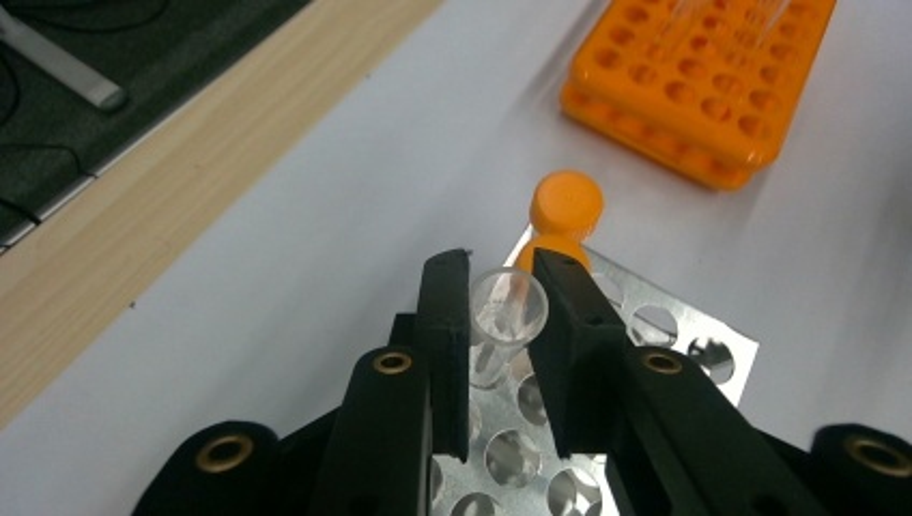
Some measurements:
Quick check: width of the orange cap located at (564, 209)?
20 millimetres
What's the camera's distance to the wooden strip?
276 millimetres
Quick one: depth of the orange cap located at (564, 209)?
138 millimetres
